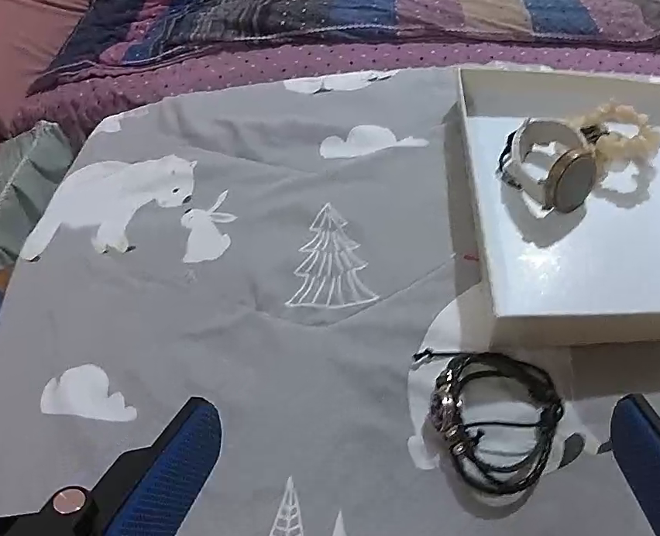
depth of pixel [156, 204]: 35 centimetres.
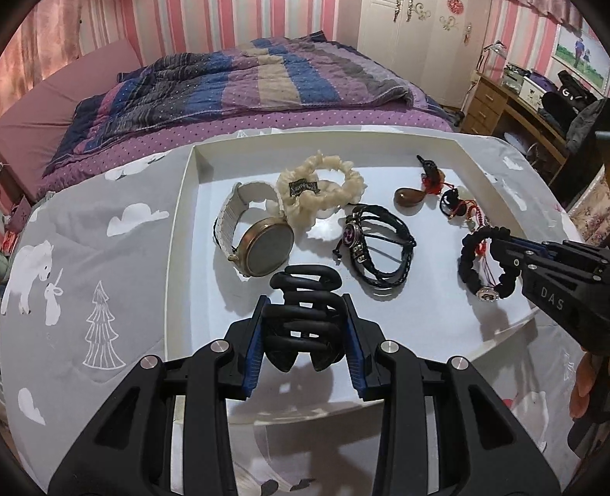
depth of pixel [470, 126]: 173 centimetres.
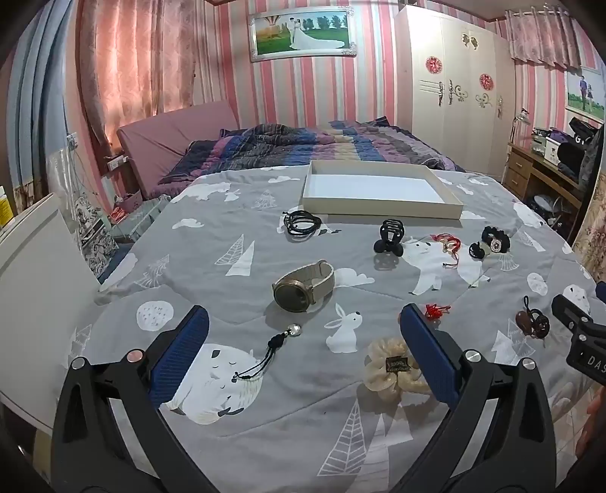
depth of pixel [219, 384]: 19 centimetres.
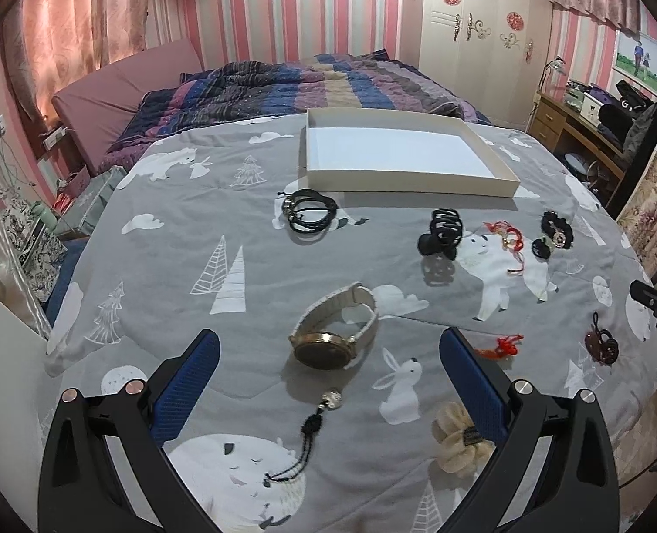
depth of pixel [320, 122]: 47 centimetres.
